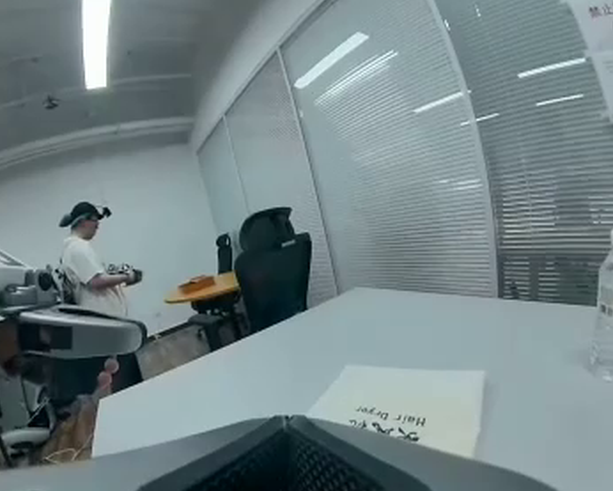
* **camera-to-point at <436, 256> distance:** 1.3 m
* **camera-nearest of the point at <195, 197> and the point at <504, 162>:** The point at <504, 162>
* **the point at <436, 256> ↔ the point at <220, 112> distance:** 2.6 m
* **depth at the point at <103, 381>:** 0.2 m
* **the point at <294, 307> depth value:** 1.3 m
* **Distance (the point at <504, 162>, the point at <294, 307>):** 1.1 m
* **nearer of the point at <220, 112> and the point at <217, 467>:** The point at <217, 467>
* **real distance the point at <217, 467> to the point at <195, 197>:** 3.9 m
